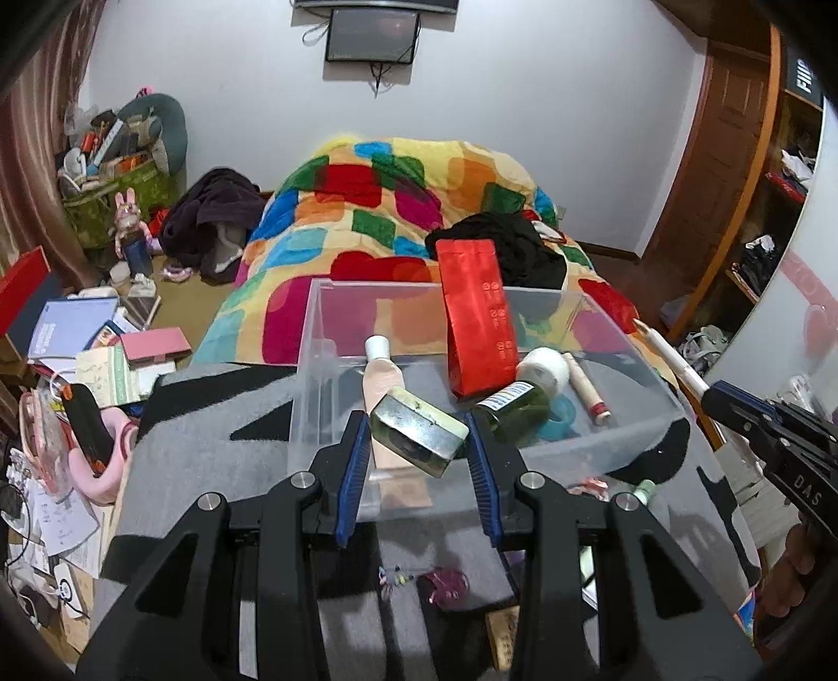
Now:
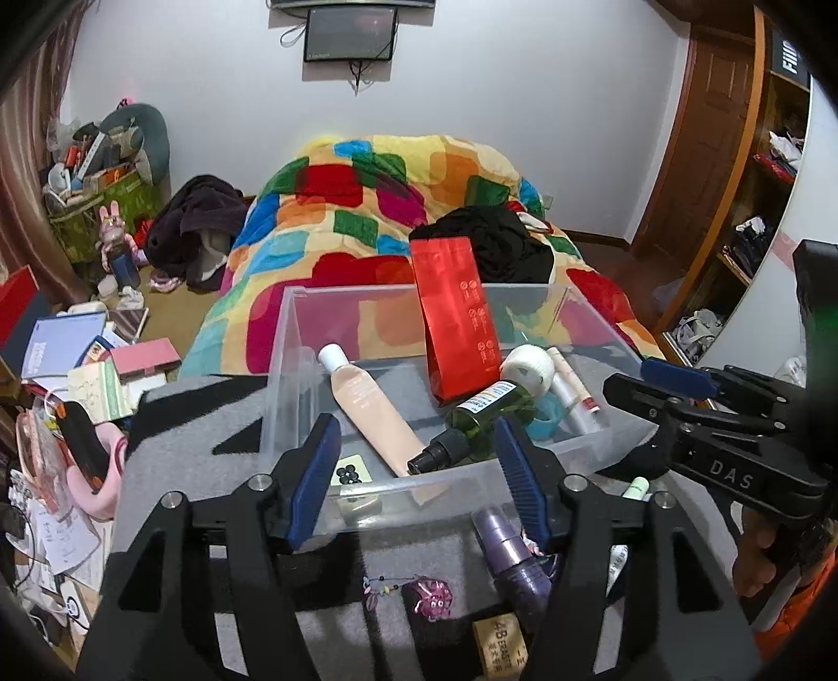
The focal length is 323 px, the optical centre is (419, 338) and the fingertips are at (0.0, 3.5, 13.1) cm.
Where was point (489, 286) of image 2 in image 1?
[509, 289]
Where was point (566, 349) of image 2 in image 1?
[579, 354]
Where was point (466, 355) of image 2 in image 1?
[486, 354]
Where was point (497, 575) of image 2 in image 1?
[510, 569]
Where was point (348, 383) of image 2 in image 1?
[380, 376]
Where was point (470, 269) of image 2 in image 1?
[493, 270]
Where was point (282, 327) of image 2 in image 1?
[310, 316]
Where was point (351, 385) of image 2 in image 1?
[382, 378]
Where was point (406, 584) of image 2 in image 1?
[421, 575]
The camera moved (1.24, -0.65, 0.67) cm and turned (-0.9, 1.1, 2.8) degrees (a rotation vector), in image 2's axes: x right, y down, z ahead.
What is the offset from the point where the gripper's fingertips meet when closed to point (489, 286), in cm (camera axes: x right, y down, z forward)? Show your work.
Match in image 1: (509, 289)
Lens distortion: too large to triangulate
Estimated depth ≈ 26.2 cm
Right of the camera = (x - centre x) × depth / focal length = (489 - 419) × 26.2 / 323 = 5.7 cm
Down from the camera = (y - centre y) × depth / focal length = (286 - 338) × 26.2 / 323 = -4.2 cm
Offset = (right, down, depth) - fingertips = (5.7, -4.2, 26.2) - (0.0, 3.5, 13.1) = (5.7, -7.7, 13.1) cm
Would the fingertips close on that exact spot? no
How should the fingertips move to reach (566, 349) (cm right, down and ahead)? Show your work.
Match in image 1: (579, 354)
Lens distortion: small
Corrected for the turn = (579, 354) rotated by (0.9, -1.1, -2.8) degrees = (572, 341)
Parallax in y = 341 - 349 = -8 px, too small to triangulate
Estimated depth ≈ 29.2 cm
Right of the camera ≈ 14.4 cm
Down from the camera ≈ 1.1 cm
Offset = (right, down, depth) - fingertips = (14.4, 1.1, 29.2) - (0.0, 3.5, 13.1) = (14.4, -2.4, 16.1) cm
Would the fingertips close on that exact spot? no
